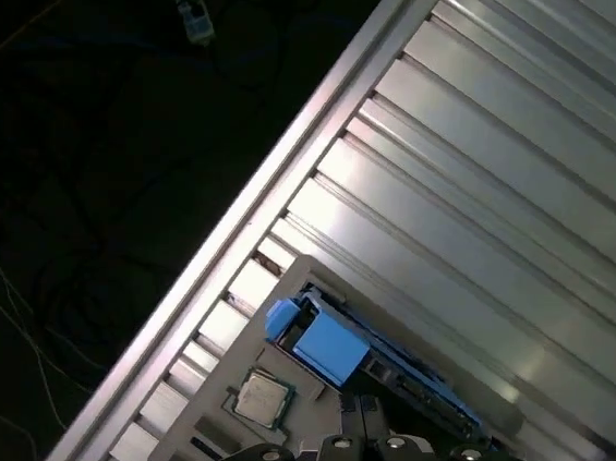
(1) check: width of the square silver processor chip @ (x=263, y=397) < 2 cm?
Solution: Nope.
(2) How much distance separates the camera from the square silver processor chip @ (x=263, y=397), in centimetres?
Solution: Seen from the camera, the square silver processor chip @ (x=263, y=397) lies at a depth of 32 cm.
